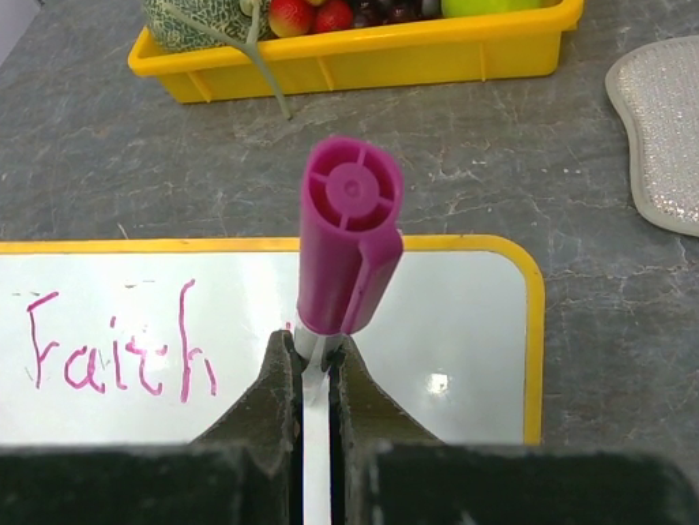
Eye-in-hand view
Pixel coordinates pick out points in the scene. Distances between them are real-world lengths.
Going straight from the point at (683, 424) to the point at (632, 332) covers 5.3 cm.
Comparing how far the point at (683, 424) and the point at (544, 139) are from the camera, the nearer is the point at (683, 424).
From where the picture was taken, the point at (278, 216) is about 41.4 cm away.
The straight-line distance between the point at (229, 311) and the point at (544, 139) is 26.5 cm.
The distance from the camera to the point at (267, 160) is 44.7 cm.
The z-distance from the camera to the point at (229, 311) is 21.7 cm.
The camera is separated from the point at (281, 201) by 42.1 cm.
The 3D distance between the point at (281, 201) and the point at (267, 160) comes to 4.8 cm.
